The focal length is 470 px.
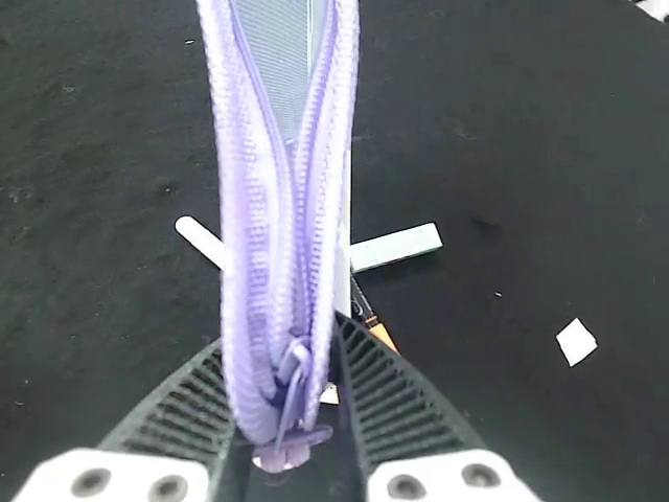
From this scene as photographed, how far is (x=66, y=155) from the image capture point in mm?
299

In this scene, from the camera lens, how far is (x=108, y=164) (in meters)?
0.300

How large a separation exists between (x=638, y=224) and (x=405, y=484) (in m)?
0.324

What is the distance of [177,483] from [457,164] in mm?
287

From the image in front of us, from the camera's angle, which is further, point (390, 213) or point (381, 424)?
point (390, 213)

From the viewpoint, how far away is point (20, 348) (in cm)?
27.5

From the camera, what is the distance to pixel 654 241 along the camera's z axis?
32.5 centimetres

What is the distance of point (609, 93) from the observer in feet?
1.130

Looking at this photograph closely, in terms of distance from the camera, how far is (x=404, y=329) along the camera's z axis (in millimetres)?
296

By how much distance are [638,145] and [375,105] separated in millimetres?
190

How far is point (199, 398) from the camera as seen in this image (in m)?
0.095

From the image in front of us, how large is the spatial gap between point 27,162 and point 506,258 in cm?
31.1

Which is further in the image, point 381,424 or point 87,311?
point 87,311

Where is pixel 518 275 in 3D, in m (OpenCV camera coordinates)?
(0.124, 0.019, 0.311)

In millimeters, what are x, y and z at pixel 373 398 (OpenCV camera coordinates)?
(9, 31, 96)

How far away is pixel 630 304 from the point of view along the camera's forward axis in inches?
12.36

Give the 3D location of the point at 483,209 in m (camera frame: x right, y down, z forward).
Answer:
(0.103, -0.025, 0.318)

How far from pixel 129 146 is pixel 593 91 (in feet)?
1.065

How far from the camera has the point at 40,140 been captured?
300 millimetres

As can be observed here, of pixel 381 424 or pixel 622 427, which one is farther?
pixel 622 427

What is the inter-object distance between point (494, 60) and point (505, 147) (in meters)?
0.067
